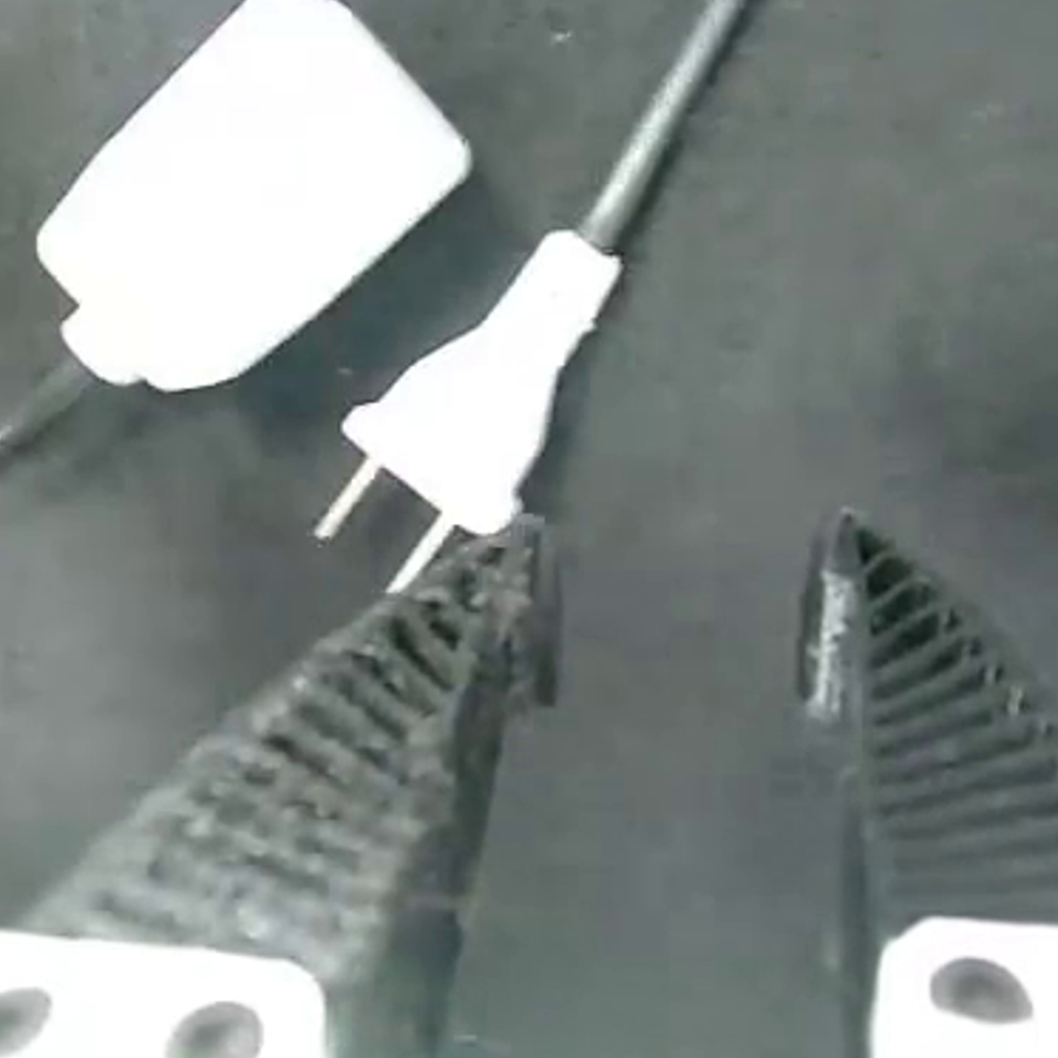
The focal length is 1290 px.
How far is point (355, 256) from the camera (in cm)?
16.4
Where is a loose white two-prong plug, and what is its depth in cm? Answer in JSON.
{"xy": [469, 398], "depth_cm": 16.6}
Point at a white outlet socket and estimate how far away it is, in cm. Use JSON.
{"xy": [248, 182], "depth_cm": 15.7}
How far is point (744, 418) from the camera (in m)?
0.169
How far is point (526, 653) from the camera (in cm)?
11.9
